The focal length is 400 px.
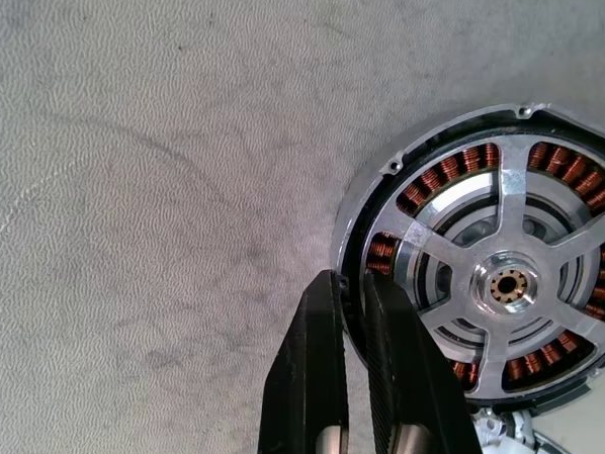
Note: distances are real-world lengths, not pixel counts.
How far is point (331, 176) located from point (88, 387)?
0.092m

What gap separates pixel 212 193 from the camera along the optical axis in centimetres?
11.1

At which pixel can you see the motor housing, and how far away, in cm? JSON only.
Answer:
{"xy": [457, 167], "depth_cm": 9.6}

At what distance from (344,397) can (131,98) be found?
84 mm

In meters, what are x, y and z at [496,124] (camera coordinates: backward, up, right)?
(-0.094, 0.025, 0.046)

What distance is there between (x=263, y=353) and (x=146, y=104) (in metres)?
0.082

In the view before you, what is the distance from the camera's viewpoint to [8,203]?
0.096 m

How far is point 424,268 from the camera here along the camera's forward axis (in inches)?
3.99

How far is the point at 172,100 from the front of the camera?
10.1 cm

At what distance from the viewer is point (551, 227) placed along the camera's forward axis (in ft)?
0.331

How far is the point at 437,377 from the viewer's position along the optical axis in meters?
0.066

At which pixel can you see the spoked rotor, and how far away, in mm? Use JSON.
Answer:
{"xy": [509, 283], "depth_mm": 100}

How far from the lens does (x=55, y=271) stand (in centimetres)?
10.3

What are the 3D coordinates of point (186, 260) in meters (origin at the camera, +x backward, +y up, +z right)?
(-0.113, -0.009, -0.033)

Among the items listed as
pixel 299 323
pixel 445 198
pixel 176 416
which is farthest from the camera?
pixel 176 416

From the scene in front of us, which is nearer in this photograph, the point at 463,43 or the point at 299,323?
the point at 299,323

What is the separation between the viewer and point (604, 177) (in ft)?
0.318

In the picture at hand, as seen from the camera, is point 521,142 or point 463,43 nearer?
point 521,142

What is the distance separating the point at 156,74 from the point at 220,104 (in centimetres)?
1.7
